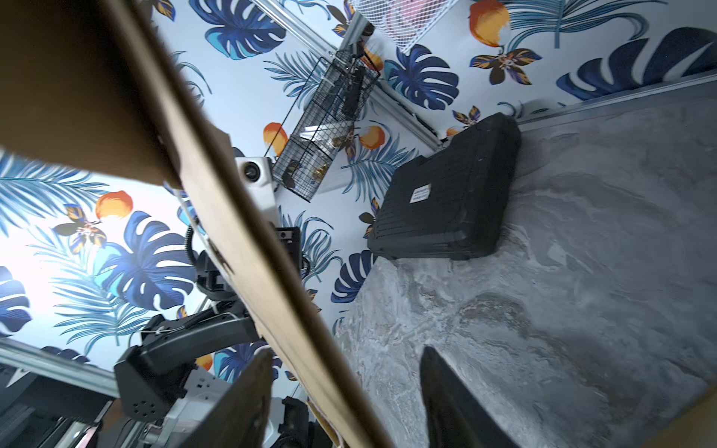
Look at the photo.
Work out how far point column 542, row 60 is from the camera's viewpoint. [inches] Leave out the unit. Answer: 17.1
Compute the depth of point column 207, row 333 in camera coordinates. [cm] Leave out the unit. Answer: 37.8
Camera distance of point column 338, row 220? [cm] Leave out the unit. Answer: 80.6
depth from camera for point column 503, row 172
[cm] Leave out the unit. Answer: 46.7
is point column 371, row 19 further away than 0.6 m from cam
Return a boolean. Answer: false
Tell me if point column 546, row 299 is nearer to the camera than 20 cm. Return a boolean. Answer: false
